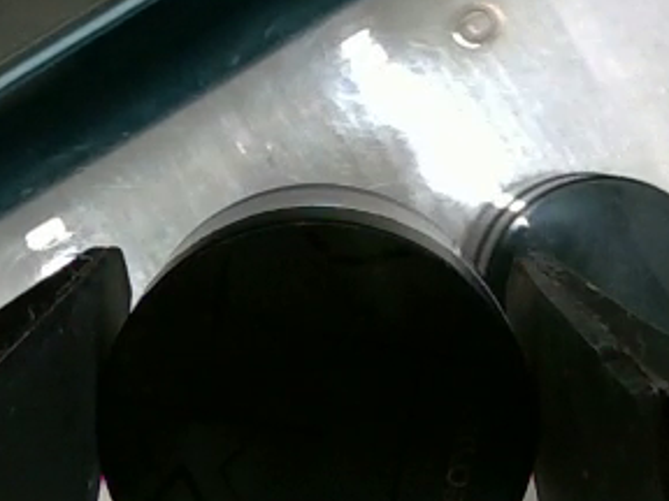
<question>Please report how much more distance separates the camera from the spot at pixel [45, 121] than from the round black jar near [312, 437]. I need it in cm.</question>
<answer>9.0</answer>
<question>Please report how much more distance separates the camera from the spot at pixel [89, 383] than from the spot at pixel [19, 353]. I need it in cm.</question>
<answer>2.5</answer>
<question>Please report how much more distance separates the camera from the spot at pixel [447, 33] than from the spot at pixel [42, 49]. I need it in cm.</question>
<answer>8.0</answer>
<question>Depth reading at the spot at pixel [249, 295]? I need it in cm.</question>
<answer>11.4</answer>
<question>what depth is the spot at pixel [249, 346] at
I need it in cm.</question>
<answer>11.5</answer>
